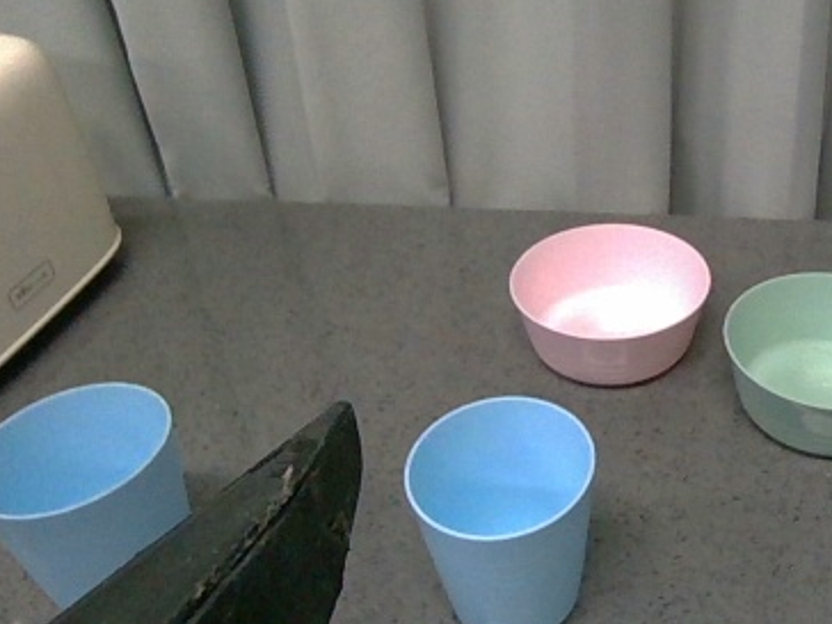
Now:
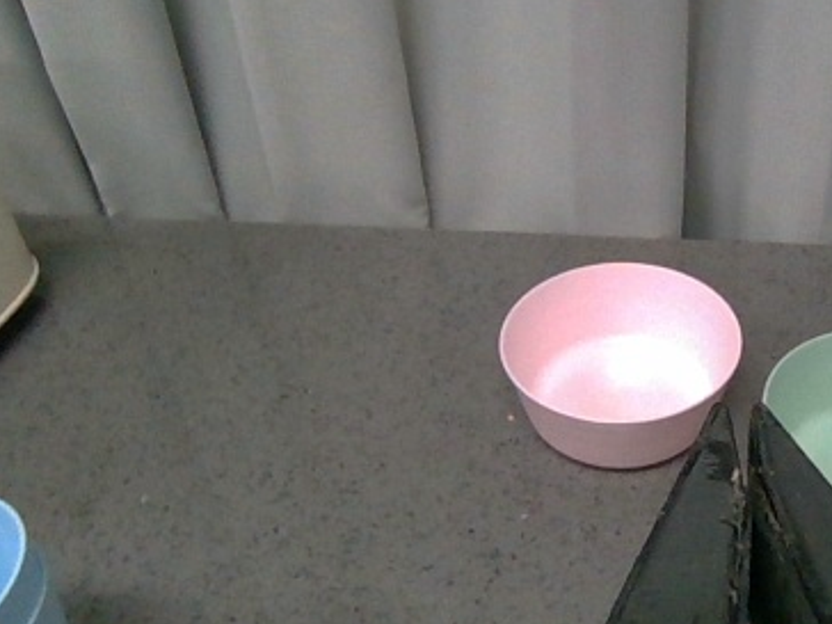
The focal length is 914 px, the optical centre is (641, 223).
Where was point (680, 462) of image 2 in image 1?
[657, 382]
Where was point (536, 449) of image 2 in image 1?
[539, 372]
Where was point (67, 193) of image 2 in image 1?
[141, 177]
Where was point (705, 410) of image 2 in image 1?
[680, 339]
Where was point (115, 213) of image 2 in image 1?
[180, 195]
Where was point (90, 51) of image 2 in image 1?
[168, 51]
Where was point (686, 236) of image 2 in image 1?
[672, 213]
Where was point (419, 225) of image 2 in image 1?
[441, 203]
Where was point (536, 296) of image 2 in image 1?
[540, 248]
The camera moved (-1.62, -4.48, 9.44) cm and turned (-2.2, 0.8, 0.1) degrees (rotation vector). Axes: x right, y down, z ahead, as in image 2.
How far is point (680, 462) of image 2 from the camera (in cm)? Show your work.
Same point in image 1: (657, 382)
Lens distortion: small
Without the rotation = (657, 382) rotated by (2.2, -0.8, -0.1) degrees = (644, 346)
Shift in y = 346 − 462 = -116 px
Pixels from centre = 346 − 223 = 123 px
Depth = (focal length × move down − pixels from centre × move ahead) ÷ shift = (914 × (-4.48) − 123 × 9.44) ÷ (-116) = (-4094.72 − 1161.12) ÷ (-116) = -5255.84 ÷ (-116) = 45.3 cm
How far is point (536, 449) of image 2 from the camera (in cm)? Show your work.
Same point in image 1: (539, 372)
Lens distortion: small
Without the rotation = (539, 372) rotated by (2.2, -0.8, -0.1) degrees = (527, 337)
Shift in y = 337 − 449 = -112 px
Pixels from centre = 337 − 223 = 114 px
Depth = (focal length × move down − pixels from centre × move ahead) ÷ shift = (914 × (-4.48) − 114 × 9.44) ÷ (-112) = (-4094.72 − 1076.16) ÷ (-112) = -5170.88 ÷ (-112) = 46.2 cm
